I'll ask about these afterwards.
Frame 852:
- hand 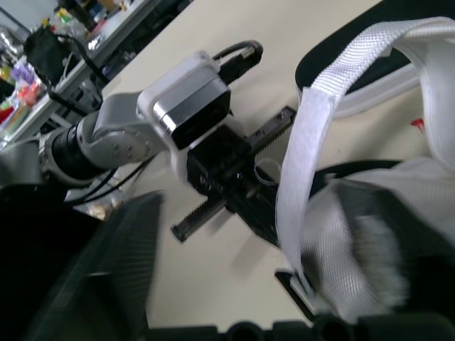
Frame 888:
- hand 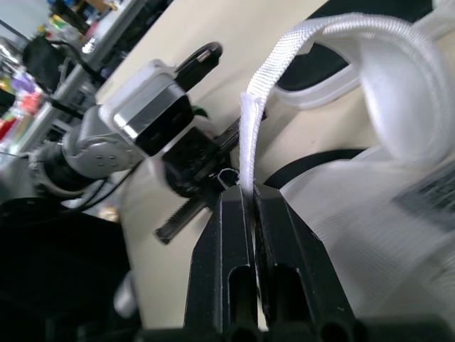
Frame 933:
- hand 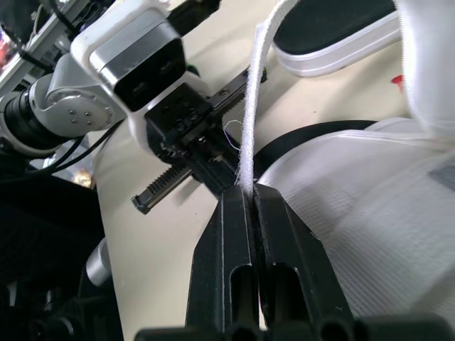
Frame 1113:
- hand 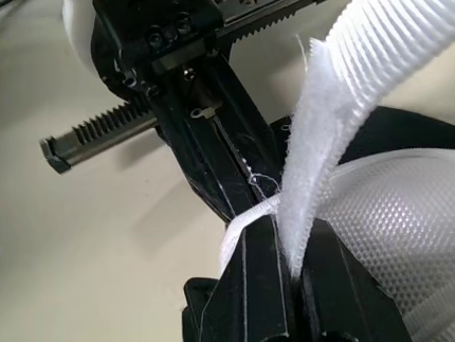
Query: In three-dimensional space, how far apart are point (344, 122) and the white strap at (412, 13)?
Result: 1.7 cm.
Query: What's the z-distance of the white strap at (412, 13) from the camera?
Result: 5.7 cm.
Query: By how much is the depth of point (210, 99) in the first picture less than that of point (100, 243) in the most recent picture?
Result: 4.1 cm.
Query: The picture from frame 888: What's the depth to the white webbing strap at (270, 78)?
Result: 8.4 cm.
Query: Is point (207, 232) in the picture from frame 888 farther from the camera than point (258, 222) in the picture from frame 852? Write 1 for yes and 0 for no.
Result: 0
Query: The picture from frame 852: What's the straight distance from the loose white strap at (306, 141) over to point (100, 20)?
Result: 164.5 cm.
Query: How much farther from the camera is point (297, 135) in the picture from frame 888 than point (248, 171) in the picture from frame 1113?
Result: 7.9 cm.
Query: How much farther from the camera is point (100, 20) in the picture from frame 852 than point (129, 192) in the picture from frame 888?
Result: 104.9 cm.
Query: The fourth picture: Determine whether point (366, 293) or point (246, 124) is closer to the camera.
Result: Point (366, 293).
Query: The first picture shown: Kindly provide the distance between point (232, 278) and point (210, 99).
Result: 12.6 cm.
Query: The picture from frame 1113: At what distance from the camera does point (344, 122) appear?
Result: 6.2 cm.
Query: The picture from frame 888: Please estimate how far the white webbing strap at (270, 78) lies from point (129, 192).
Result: 29.4 cm.
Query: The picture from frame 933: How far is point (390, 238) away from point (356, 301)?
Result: 2.1 cm.
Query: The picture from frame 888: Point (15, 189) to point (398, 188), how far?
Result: 33.5 cm.
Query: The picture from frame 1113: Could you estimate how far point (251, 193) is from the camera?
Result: 13.2 cm.
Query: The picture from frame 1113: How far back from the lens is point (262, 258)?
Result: 7.3 cm.
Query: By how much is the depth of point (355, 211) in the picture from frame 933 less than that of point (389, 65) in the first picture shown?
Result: 10.8 cm.
